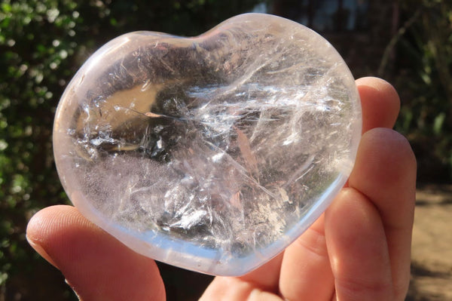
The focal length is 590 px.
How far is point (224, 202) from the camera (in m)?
0.151
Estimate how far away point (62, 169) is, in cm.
14.9
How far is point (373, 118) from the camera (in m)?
0.158
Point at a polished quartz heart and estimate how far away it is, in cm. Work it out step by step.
Pixel: (209, 140)
Endpoints: (58, 167), (358, 113)
Size in the image = √((358 - 58)² + (167 - 113)²) = 305 px
Real size ≈ 7.8 cm
Depth = focal length · real size / size in the image = 590 · 7.8 / 305 = 15.1 cm
